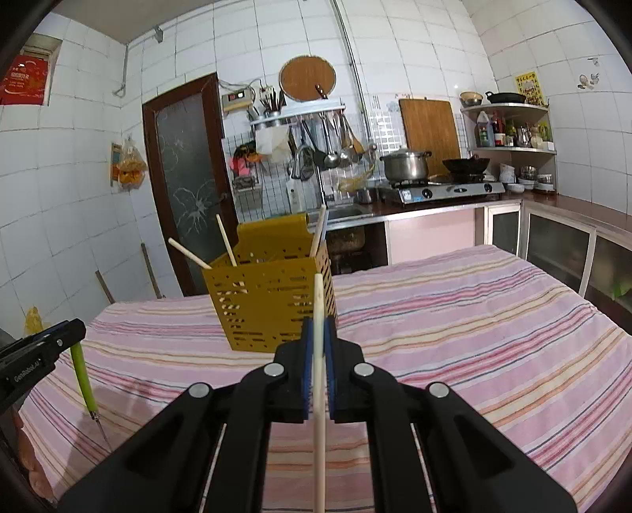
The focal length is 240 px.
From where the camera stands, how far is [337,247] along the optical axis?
1147mm

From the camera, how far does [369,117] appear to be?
1.375m

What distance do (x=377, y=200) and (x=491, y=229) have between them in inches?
28.14

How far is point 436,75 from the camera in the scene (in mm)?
1277

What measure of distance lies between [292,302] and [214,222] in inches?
59.85

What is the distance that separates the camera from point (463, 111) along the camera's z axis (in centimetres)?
135.4

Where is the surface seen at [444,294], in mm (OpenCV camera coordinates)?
(204, 56, 349)

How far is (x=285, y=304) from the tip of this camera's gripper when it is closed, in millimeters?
156

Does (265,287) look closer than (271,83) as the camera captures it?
Yes

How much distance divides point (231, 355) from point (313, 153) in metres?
1.262

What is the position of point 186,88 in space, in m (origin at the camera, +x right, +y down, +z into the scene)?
(-0.942, -1.231, 1.239)

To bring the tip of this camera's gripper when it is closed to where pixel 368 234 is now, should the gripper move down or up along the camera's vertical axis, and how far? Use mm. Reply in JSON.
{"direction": "up", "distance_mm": 156}

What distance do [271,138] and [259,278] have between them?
1.249 metres

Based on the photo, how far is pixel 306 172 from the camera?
139.4 centimetres

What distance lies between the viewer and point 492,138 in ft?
4.088

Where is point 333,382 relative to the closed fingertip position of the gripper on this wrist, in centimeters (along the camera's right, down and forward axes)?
(0.4, 0.4, -5.6)

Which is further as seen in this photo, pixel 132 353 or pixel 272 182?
pixel 272 182

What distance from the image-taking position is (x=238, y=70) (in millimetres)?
1226

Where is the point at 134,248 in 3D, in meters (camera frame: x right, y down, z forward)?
(-1.395, -0.087, 1.483)

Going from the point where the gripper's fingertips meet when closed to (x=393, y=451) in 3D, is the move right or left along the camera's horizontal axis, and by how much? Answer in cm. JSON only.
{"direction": "right", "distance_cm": 1.7}

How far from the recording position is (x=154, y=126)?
4.309 feet

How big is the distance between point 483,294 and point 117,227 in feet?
6.499

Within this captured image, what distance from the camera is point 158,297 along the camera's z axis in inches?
65.96

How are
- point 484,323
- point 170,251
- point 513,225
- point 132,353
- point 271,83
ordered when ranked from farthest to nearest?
point 170,251, point 271,83, point 513,225, point 132,353, point 484,323

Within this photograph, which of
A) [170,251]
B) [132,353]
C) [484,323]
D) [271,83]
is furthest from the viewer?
[170,251]

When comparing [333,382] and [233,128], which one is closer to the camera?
[333,382]

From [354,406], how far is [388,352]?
0.226 meters
